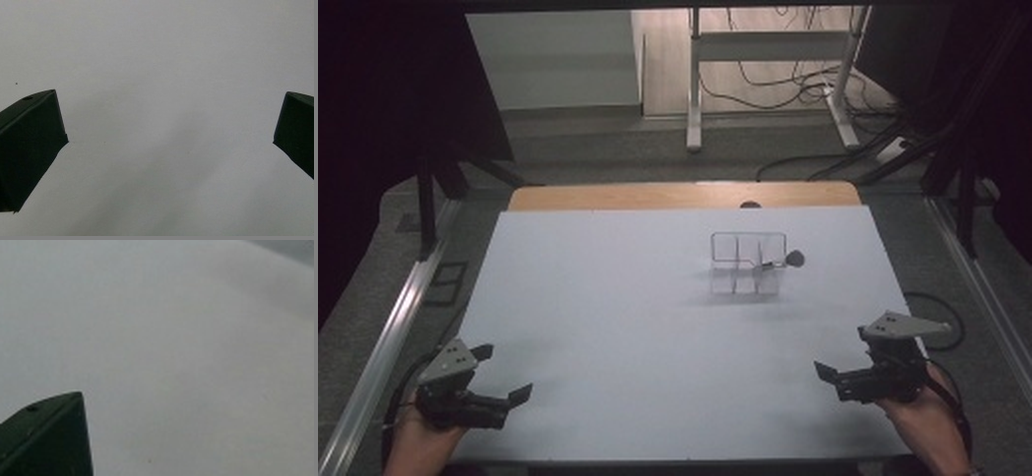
deeper object, the spot at <156, 391> vs the spot at <288, 430>: The spot at <156, 391>
range to the spot at <161, 289>: 25 cm
the spot at <86, 332> → the spot at <215, 340> length: 7 cm
